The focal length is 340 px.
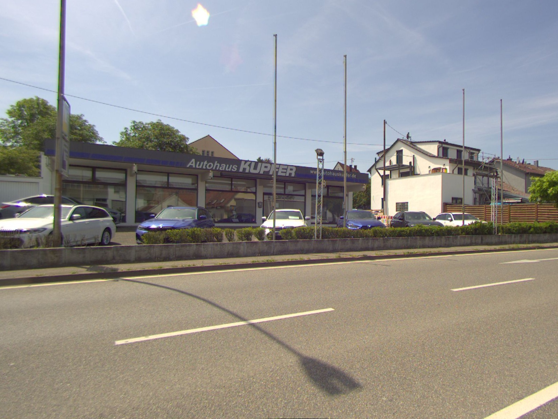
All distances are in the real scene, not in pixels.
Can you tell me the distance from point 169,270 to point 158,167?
44.1ft

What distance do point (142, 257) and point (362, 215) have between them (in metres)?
10.2

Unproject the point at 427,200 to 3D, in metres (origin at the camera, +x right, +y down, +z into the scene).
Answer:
(13.84, -0.84, 31.21)

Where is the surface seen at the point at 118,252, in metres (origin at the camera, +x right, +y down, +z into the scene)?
(-4.10, 1.05, 9.06)

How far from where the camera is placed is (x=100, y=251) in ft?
29.1

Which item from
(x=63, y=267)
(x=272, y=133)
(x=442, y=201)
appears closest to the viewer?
(x=63, y=267)

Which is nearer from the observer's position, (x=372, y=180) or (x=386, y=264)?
(x=386, y=264)

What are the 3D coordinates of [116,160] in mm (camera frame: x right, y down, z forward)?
(-8419, -2417, 18452)

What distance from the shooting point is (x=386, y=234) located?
13165mm

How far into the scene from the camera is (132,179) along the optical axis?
20.2 metres

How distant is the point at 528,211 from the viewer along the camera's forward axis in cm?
2358

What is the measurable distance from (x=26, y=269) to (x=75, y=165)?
43.6ft

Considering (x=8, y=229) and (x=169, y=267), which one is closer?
(x=169, y=267)

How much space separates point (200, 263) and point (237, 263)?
3.09ft

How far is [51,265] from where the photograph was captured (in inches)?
315

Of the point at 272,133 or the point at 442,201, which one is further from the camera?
the point at 442,201

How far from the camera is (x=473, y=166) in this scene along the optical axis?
3987 cm

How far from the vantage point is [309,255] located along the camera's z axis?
10104 mm

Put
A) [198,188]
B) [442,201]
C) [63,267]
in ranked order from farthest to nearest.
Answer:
[442,201], [198,188], [63,267]

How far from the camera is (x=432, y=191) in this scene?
30.7 metres

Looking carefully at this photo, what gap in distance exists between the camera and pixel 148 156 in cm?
1841

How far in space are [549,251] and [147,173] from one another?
2048 cm

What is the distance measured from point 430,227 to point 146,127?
3886cm
